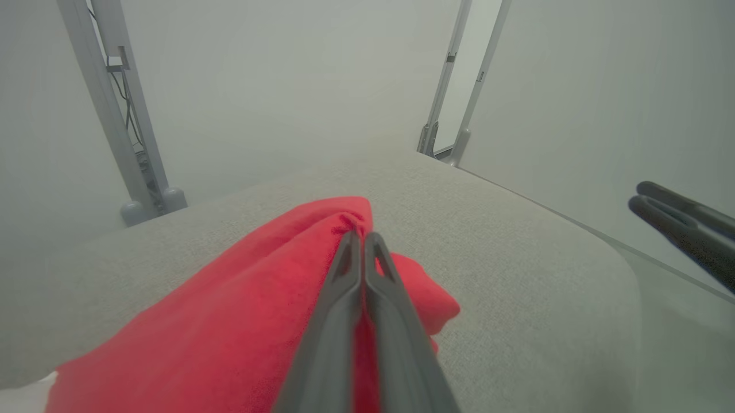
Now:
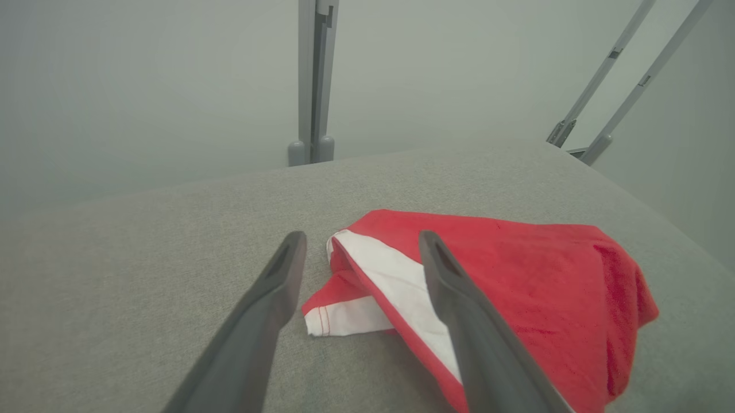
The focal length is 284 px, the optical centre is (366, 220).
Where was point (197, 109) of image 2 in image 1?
out of view
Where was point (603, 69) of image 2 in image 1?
[445, 73]
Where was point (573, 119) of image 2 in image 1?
[435, 121]
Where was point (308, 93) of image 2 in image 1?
[125, 147]
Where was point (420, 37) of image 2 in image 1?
[248, 67]
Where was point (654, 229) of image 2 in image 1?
[502, 208]
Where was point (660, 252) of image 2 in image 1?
[509, 230]
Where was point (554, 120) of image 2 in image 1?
[420, 125]
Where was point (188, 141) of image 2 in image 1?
out of view
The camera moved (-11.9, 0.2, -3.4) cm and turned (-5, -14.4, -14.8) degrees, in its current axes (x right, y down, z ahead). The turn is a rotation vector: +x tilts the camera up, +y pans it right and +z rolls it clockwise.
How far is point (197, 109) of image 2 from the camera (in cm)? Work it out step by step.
Same point in image 1: out of view, so can't triangulate
Estimated depth ≈ 50.3 cm
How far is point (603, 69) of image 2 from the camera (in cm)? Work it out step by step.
Same point in image 1: (445, 73)
Lens distortion: too large to triangulate
Estimated depth ≈ 91.4 cm
